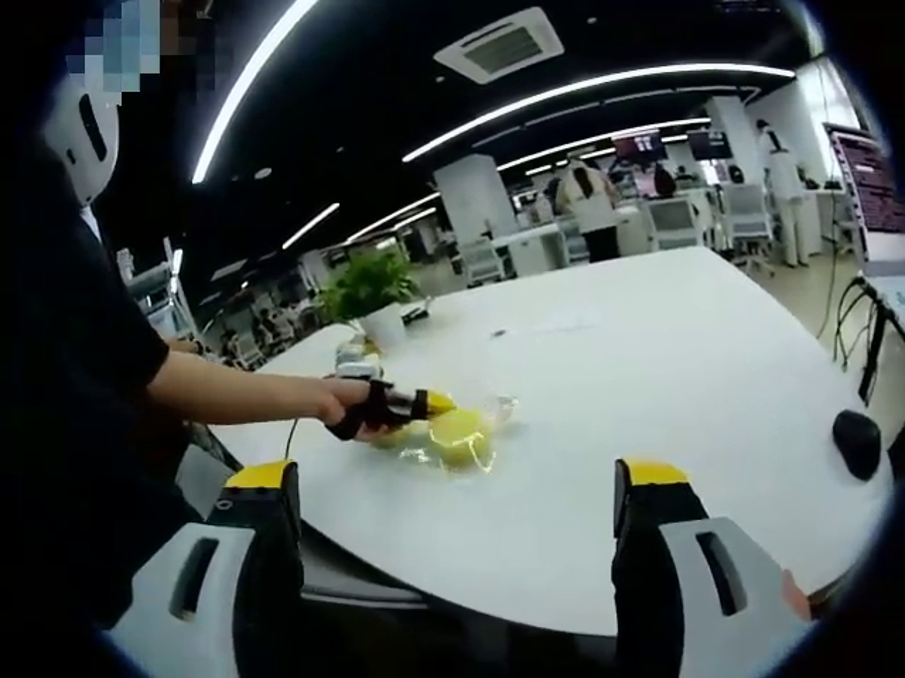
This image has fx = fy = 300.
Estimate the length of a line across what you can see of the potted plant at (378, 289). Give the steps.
Real size ~ 26.2 cm
Edge pixels: (359, 322), (399, 256)
Size in the image = sqrt((399 - 359)**2 + (322 - 256)**2) = 77 px
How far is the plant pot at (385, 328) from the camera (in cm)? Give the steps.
Real size ~ 13.0 cm
Edge pixels: (368, 337), (402, 321)
Size in the image = sqrt((402 - 368)**2 + (337 - 321)**2) = 38 px
Depth = focal length * real size / size in the image = 300 * 13.0 / 38 = 102.6 cm
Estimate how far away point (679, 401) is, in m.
0.294
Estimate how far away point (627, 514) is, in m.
0.068
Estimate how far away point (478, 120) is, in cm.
332.4
